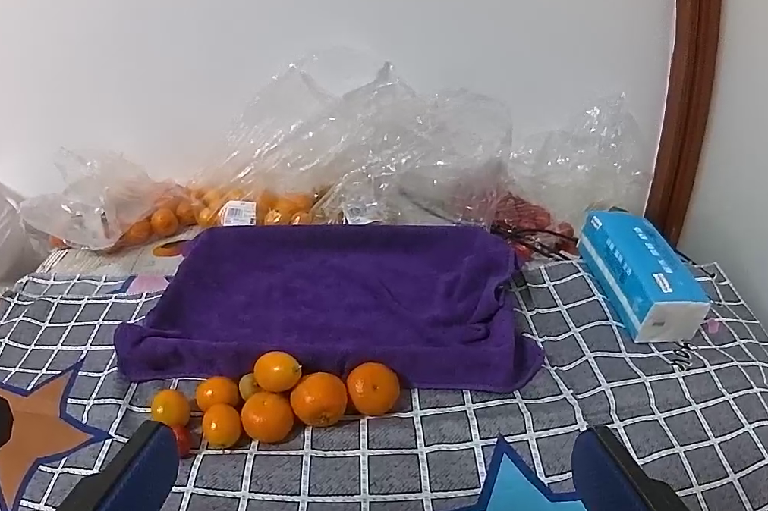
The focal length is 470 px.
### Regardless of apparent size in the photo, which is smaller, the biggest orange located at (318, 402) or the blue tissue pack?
the biggest orange

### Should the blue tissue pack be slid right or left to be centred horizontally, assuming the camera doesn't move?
left

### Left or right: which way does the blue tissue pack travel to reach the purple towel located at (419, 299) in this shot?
left

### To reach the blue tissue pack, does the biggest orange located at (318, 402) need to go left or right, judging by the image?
right

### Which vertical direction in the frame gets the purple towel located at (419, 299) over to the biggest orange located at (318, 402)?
down

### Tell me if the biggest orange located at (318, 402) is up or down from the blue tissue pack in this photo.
down

